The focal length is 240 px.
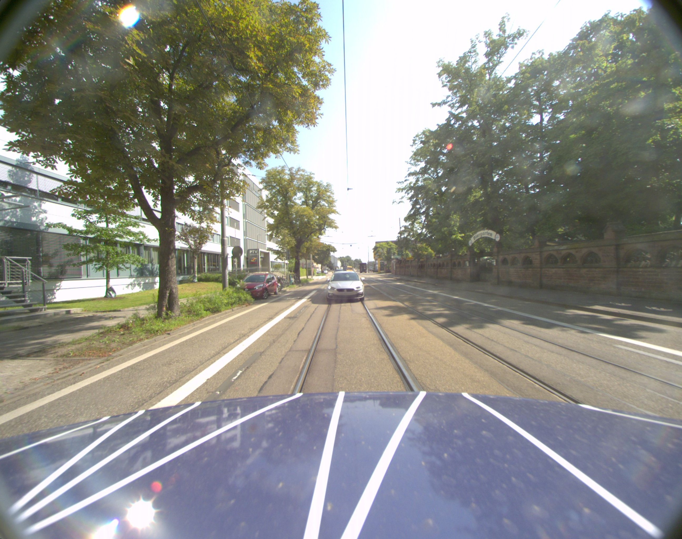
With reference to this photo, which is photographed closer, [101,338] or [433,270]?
[101,338]

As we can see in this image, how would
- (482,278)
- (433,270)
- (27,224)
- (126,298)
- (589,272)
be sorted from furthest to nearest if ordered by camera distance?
(433,270), (482,278), (126,298), (27,224), (589,272)

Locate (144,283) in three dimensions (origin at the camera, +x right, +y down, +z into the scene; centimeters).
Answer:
(-1575, 88, 1905)

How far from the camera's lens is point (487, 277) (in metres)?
18.4

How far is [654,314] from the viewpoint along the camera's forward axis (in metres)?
6.78

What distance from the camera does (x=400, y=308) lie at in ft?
31.0

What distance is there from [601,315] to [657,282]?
276 cm

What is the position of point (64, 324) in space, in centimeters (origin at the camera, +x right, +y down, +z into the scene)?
(-967, 182, 834)

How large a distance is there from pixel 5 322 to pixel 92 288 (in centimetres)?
861

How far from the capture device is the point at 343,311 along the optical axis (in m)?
8.99

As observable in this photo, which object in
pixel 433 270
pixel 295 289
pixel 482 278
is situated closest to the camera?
pixel 482 278

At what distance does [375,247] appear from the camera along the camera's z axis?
6953 cm

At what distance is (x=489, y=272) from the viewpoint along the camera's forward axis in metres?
18.3

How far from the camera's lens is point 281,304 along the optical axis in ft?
38.9

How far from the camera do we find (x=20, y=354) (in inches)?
208

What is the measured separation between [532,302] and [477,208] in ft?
37.1

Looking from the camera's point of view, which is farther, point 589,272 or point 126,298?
point 126,298

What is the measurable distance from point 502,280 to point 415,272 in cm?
1923

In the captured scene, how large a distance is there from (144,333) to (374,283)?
21.9 m

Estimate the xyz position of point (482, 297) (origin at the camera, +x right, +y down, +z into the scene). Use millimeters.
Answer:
(7231, 1315, 12346)

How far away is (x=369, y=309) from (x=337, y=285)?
214cm

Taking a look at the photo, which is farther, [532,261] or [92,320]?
[532,261]

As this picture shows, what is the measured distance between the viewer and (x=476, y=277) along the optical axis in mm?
19426
